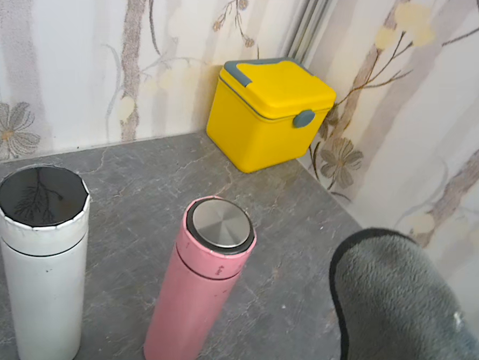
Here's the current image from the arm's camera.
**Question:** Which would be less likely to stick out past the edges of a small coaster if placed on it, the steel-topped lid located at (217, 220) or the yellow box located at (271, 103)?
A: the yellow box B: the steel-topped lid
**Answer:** B

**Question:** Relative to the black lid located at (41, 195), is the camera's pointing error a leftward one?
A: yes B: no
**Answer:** B

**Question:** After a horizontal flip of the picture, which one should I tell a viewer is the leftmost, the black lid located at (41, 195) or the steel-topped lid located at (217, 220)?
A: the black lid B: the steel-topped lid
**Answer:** B

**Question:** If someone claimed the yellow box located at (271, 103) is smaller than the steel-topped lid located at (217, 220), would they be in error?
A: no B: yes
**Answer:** B

